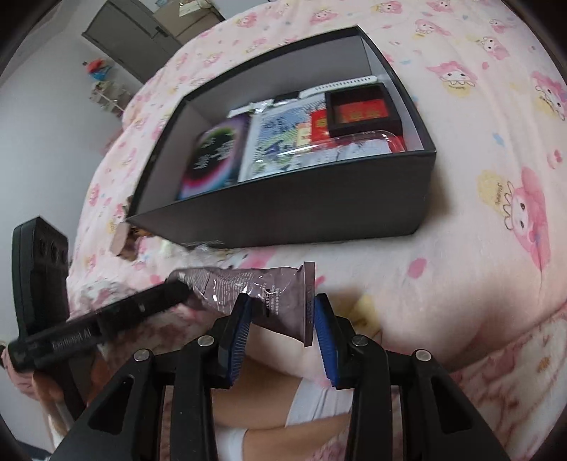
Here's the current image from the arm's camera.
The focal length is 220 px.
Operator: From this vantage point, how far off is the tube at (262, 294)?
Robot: around 0.126 m
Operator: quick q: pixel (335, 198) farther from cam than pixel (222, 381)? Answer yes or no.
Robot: yes
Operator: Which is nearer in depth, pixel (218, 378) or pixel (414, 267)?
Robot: pixel (218, 378)
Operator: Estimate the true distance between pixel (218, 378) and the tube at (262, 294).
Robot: around 0.064 m
